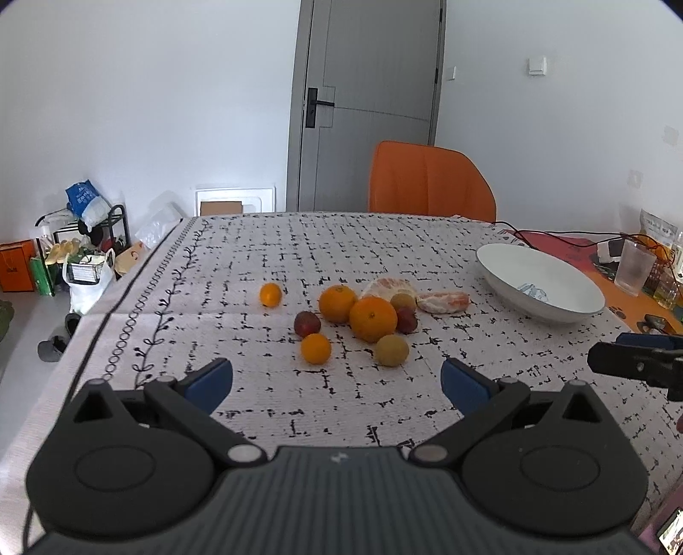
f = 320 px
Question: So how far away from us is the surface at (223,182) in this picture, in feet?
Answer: 5

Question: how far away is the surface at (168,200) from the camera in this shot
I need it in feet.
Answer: 5

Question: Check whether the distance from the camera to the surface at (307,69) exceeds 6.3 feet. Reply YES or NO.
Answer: NO

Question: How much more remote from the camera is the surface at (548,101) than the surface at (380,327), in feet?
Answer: 2

